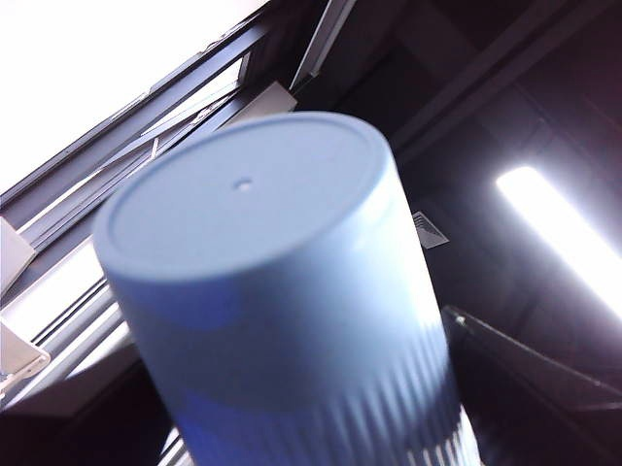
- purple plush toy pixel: Not in this picture
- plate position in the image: No plate in this image
